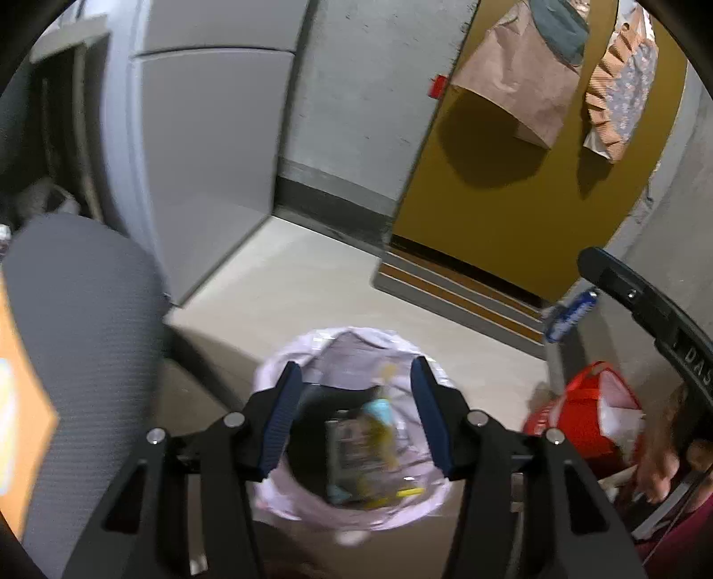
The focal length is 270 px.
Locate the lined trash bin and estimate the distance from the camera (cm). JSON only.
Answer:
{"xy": [308, 508], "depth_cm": 21.4}

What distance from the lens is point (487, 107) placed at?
521mm

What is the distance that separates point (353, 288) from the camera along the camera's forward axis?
0.830 meters

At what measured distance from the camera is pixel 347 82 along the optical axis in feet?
2.062

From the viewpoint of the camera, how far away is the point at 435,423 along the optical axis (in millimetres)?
83

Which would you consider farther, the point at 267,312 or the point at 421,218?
the point at 421,218

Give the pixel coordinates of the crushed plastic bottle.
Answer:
(352,450)

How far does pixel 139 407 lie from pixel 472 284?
1.046m

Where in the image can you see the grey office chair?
(89, 321)

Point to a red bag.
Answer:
(584, 414)

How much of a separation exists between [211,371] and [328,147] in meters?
0.832

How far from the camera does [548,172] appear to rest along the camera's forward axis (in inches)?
23.07

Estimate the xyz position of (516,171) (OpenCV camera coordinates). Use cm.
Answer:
(46.1, -37.0, 62.3)

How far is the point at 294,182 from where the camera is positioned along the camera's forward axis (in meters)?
0.912

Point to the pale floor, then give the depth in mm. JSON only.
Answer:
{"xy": [285, 290], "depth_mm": 759}

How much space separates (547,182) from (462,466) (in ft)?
2.830

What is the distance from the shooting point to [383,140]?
0.741m

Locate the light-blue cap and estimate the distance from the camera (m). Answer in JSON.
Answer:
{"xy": [381, 408], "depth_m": 0.369}

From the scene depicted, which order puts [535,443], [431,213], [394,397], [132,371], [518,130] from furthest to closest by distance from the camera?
[431,213], [518,130], [394,397], [132,371], [535,443]

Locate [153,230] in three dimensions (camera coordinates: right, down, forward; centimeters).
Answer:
(-40.4, -14.2, 43.0)

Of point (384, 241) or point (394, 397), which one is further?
point (384, 241)

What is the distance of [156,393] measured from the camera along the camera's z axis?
0.110m

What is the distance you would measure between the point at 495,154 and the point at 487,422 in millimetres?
780
